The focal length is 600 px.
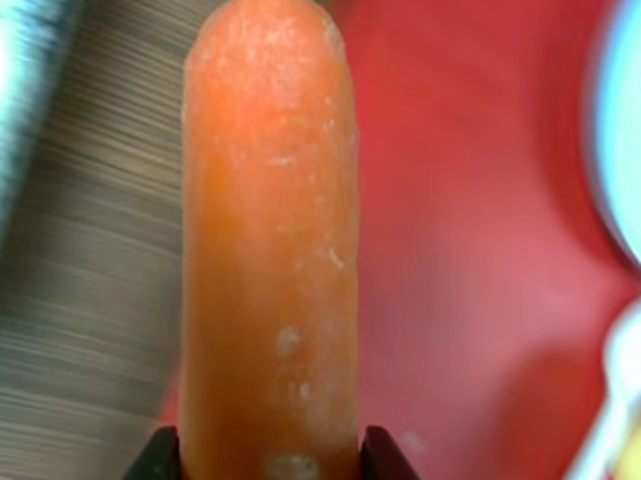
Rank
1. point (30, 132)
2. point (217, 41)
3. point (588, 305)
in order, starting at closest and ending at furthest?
point (217, 41), point (30, 132), point (588, 305)

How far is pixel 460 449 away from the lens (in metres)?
0.278

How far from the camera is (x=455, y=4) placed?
241 millimetres

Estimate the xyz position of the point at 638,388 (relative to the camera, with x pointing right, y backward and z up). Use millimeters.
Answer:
(152, -296, -71)

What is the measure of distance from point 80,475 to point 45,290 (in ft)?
0.244

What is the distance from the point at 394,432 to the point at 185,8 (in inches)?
7.58

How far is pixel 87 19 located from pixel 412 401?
7.85 inches

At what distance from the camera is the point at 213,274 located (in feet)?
0.249

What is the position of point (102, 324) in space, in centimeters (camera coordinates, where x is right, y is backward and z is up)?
(-8.1, -21.6, -3.1)

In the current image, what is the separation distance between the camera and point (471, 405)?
10.87 inches

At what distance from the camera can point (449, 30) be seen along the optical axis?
0.242m

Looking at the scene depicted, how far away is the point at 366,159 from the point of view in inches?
9.39

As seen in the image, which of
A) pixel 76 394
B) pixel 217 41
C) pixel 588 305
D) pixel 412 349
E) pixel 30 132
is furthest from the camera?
pixel 588 305

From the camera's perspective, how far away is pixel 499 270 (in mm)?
269

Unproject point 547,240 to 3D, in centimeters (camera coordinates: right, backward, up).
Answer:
(10.1, -27.5, 0.0)

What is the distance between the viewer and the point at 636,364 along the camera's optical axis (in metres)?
0.293

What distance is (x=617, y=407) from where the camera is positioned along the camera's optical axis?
0.294 meters

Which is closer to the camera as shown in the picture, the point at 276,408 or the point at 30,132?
the point at 276,408

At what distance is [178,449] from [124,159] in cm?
14.8

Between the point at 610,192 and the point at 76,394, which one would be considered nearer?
the point at 76,394

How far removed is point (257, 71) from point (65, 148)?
15.2 centimetres

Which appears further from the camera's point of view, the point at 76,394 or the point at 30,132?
the point at 76,394

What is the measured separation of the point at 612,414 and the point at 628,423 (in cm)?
2.1
